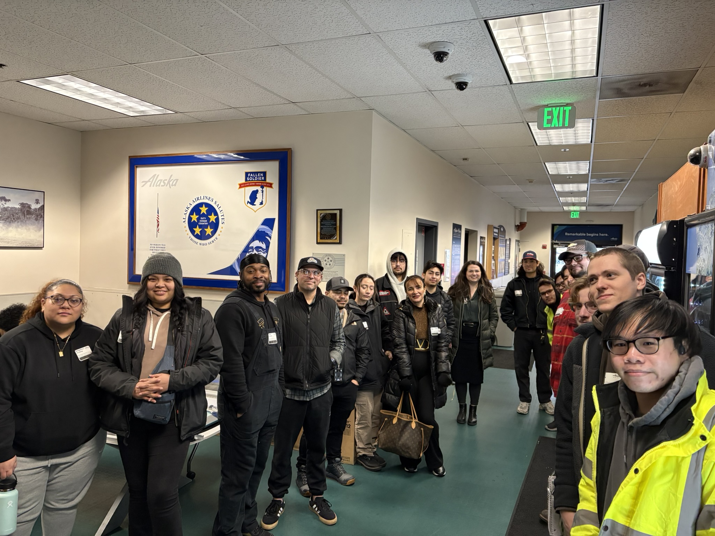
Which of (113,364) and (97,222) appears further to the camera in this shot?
(97,222)

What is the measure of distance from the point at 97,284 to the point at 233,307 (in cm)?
425

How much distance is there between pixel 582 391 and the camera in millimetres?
1602

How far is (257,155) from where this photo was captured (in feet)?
16.5

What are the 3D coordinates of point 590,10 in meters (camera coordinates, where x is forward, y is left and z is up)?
(2.68, -1.29, 1.43)

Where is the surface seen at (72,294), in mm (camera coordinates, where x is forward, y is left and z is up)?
(2182, 1289, -121)

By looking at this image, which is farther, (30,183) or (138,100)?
(30,183)

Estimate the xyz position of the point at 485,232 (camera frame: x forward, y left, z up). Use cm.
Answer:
(1080, -287, 79)

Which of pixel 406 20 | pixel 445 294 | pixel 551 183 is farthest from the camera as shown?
pixel 551 183

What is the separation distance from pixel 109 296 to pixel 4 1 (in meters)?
3.86

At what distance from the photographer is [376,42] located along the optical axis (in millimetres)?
3088

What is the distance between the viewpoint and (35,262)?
217 inches

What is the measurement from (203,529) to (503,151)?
5.69 m

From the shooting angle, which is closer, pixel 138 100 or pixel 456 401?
pixel 138 100

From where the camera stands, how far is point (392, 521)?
2.91 meters

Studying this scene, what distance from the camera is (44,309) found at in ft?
7.08

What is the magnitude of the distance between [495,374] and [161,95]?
17.3 ft

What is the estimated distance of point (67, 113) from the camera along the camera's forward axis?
509cm

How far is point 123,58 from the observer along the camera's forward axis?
11.4ft

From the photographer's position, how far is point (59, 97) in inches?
178

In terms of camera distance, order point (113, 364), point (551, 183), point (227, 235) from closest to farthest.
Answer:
1. point (113, 364)
2. point (227, 235)
3. point (551, 183)

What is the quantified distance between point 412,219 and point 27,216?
4.41m

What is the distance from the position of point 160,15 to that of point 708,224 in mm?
2913
